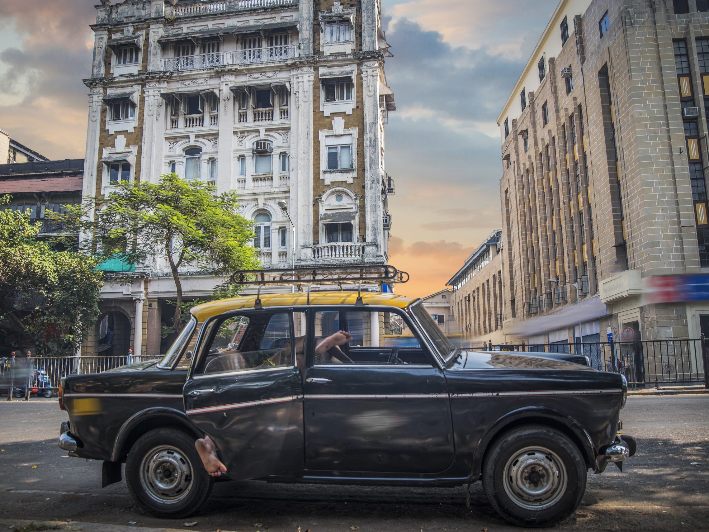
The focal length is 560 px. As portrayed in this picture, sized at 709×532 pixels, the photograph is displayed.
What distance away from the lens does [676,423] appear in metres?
9.05

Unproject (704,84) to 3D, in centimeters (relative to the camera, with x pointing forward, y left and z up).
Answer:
(2670, -1680, 870)

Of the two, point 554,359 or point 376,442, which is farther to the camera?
point 554,359

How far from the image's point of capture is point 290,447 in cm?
455

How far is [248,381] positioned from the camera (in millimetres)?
4649

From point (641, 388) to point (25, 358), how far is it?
21948 millimetres

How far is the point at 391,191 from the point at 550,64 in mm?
15624

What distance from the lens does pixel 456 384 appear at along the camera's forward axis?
4.47 metres

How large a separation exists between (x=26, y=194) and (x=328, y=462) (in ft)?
119

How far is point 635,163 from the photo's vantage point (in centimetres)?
2631

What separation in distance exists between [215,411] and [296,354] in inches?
31.5

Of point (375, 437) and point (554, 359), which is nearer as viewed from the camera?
point (375, 437)

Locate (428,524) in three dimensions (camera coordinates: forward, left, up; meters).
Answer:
(4.39, -0.58, -2.03)

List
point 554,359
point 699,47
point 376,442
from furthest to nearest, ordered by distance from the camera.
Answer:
1. point 699,47
2. point 554,359
3. point 376,442

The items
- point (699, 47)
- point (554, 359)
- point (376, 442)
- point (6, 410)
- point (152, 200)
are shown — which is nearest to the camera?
point (376, 442)

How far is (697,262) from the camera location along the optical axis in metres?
25.1

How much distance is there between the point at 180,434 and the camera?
4.82 m

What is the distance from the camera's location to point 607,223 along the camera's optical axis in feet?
98.2

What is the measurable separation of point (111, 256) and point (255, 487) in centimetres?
2009

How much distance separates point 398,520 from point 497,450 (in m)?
1.00

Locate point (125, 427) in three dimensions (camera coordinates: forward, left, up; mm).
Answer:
(4897, 1983, -1399)

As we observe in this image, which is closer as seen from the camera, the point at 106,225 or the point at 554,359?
the point at 554,359

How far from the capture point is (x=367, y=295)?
16.4 feet
